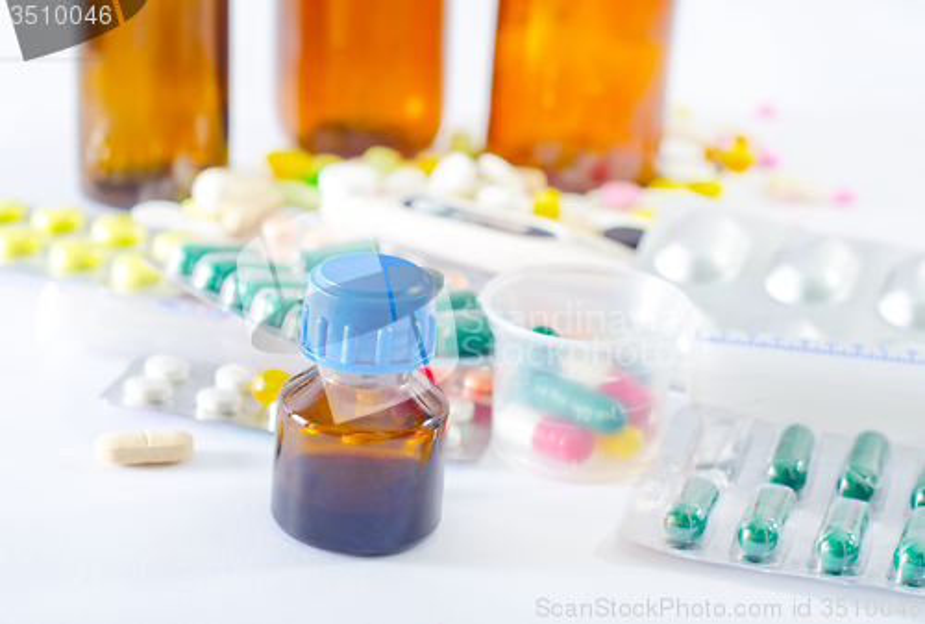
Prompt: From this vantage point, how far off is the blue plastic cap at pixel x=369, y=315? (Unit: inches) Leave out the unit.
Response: 11

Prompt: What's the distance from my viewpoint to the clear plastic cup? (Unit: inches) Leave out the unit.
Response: 13

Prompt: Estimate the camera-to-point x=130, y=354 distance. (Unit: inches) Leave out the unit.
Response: 14

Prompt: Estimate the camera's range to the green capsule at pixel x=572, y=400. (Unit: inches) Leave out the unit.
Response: 13

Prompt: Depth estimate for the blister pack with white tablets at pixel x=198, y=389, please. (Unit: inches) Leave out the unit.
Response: 14

